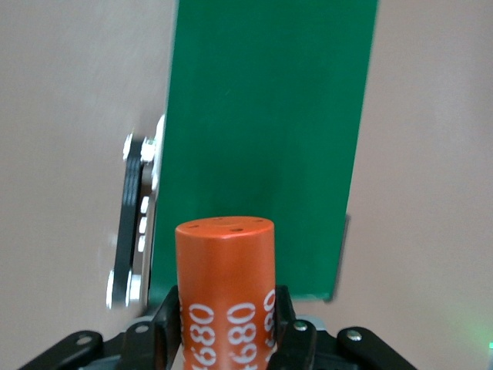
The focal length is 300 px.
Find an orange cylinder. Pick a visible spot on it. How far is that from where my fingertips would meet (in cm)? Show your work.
Where the fingertips would meet: pixel (230, 301), depth ≈ 16.4 cm
Orange cylinder: pixel (225, 253), depth ≈ 12.0 cm
Ahead = object depth − fingertip depth = 12.0 − 16.4 = -4.4 cm
Right of the fingertips ≈ 0.1 cm
Down from the fingertips ≈ -3.6 cm
Distance = √(ahead² + right² + down²) = √((-4.4)² + 0.1² + (-3.6)²) = 5.7 cm
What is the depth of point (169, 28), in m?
0.255
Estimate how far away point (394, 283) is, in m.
0.356
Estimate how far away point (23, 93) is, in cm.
23.5
